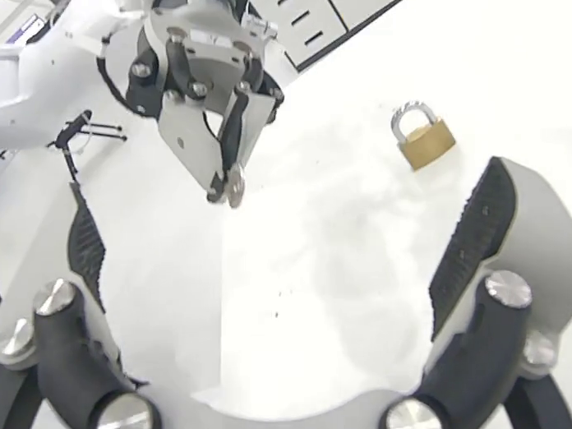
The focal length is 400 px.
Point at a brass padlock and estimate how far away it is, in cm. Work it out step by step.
Location: (423, 136)
Edges: (398, 146), (441, 117)
Apparent size = √((441 − 398)² + (146 − 117)²) = 52 px
Actual size ≈ 4.3 cm
Distance from the camera = focal length × actual size ÷ apparent size = 400 × 4.3 ÷ 52 = 33.1 cm
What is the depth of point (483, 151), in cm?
31.5
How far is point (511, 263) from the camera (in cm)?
7.6
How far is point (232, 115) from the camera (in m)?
0.20
